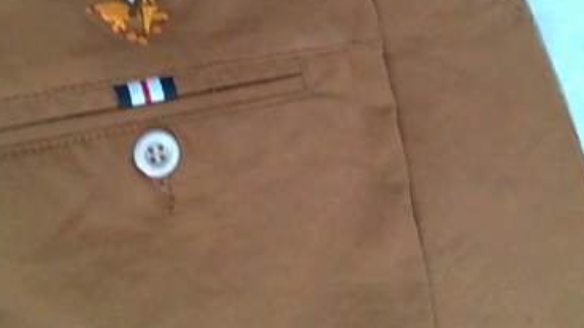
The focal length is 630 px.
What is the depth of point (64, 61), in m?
0.187
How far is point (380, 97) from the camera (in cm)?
25.3
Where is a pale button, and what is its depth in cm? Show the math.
Location: (156, 152)
Opposite edges: (157, 130), (157, 178)
Apparent size = 178 − 130 = 48 px
Actual size ≈ 1.5 cm
Depth = focal length × actual size ÷ apparent size = 630 × 1.5 ÷ 48 = 19.7 cm
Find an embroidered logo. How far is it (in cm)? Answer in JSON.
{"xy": [134, 16], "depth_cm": 19.7}
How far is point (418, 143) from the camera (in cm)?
27.7
